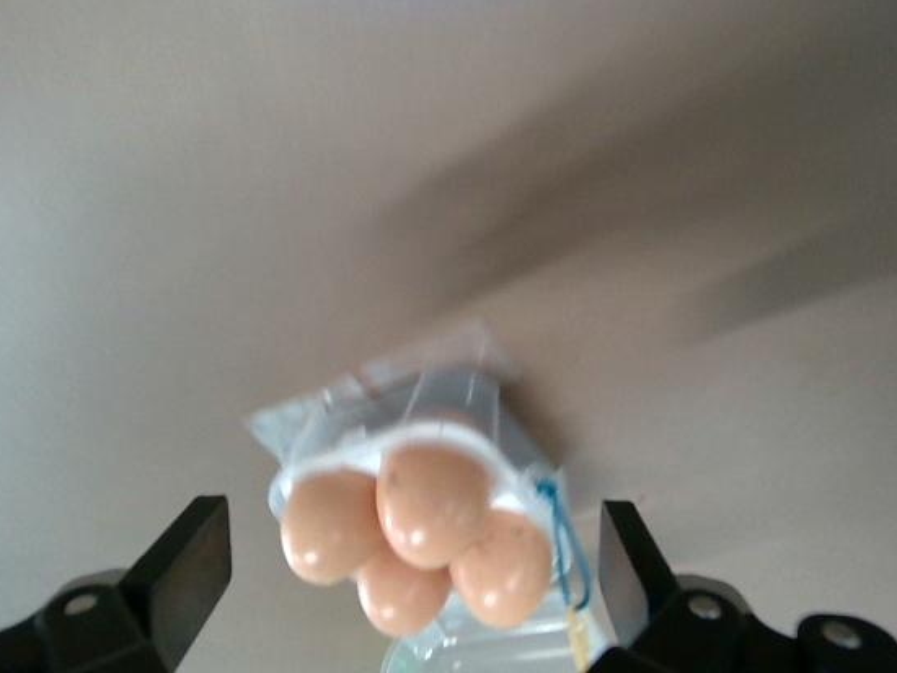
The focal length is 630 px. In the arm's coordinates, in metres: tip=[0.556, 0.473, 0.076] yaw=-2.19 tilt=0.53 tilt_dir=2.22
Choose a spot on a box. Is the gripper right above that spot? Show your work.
Box: pixel (300, 475)
Spot straight below the gripper: (468, 319)
Error right in the picture ≈ -0.060 m
Error up in the picture ≈ -0.057 m
Picture right, in the arm's axes = (cos(yaw), sin(yaw)) = (cos(-2.19), sin(-2.19)) = (-0.580, -0.814)
Picture up, in the arm's axes = (-sin(yaw), cos(yaw)) = (0.814, -0.580)
Move = error right × picture right + error up × picture up = -0.060 × (-0.580, -0.814) + (-0.057) × (0.814, -0.580) = (-0.012, 0.082) m
Goal = tip + move = (0.556, 0.473) + (-0.012, 0.082) = (0.544, 0.555) m
Length of the move = √((-0.012)² + 0.082²) = 0.083 m
Lined up (within 0.02 m)? 0.083 ≥ 0.02, so no
